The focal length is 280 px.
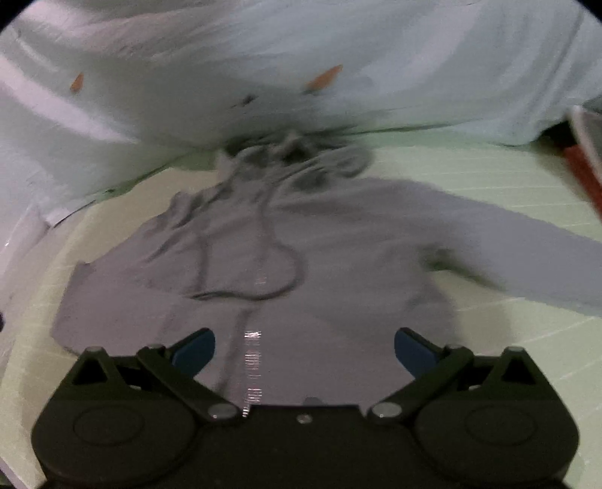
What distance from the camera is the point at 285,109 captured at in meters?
0.41

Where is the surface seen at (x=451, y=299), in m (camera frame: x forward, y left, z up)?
(0.235, -0.134, -0.034)

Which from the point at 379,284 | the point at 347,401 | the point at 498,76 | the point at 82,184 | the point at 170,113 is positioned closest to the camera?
the point at 347,401

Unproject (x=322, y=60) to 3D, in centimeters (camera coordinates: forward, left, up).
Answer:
(32.8, -2.4, 29.0)

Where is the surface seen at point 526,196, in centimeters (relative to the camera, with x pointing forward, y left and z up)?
(30.8, -31.9, 9.6)

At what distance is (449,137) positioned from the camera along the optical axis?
440 mm

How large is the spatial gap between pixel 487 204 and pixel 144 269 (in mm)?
460

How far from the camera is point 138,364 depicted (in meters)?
0.07

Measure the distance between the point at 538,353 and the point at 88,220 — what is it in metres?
0.77

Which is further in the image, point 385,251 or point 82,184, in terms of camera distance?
point 82,184

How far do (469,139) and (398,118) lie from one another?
14.9 cm

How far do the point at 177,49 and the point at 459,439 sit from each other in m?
0.48

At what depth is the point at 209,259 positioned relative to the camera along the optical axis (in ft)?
1.03

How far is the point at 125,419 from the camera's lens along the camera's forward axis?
0.150 ft

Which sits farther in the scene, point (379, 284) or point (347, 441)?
point (379, 284)

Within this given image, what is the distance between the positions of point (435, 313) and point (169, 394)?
0.22m

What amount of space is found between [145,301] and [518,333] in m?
0.39

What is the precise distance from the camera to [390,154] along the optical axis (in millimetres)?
425

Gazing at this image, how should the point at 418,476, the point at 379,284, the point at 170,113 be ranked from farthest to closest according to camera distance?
1. the point at 170,113
2. the point at 379,284
3. the point at 418,476

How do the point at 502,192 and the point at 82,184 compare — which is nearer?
the point at 502,192

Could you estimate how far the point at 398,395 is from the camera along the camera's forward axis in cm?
6.1

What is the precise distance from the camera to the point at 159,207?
42.8 centimetres

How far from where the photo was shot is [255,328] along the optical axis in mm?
246
